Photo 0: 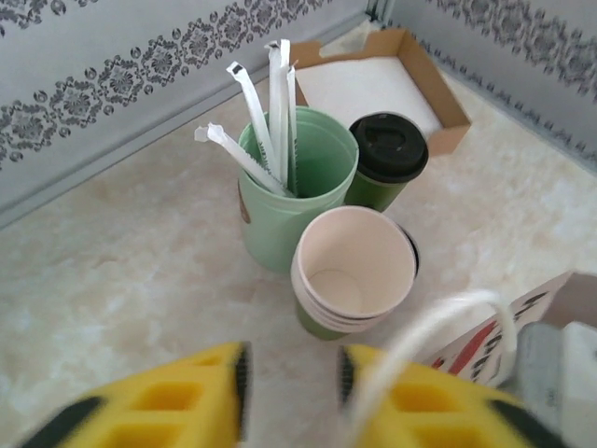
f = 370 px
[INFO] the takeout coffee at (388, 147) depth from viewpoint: 37 cm
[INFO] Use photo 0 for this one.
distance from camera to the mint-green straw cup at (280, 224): 33 cm
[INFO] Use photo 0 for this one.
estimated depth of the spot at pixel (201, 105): 55 cm
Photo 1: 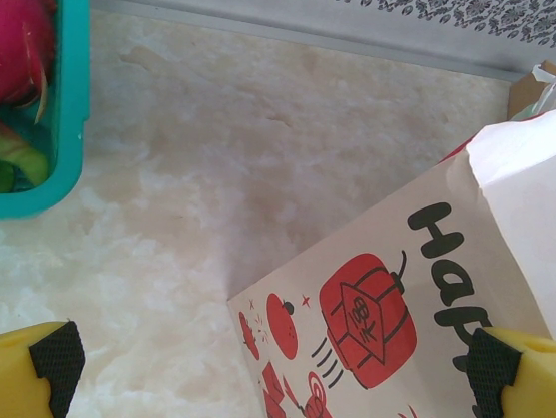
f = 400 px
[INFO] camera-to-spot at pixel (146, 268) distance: 32 cm
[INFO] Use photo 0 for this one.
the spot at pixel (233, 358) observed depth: 8 cm
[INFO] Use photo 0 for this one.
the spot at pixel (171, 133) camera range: 52 cm
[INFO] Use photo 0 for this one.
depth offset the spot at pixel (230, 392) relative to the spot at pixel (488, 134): -49 cm
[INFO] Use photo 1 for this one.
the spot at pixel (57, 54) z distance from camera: 30 cm
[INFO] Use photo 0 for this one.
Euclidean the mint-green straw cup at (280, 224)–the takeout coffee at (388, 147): 14 cm
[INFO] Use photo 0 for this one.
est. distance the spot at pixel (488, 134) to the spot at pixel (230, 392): 60 cm
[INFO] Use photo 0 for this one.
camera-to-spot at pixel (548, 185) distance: 52 cm
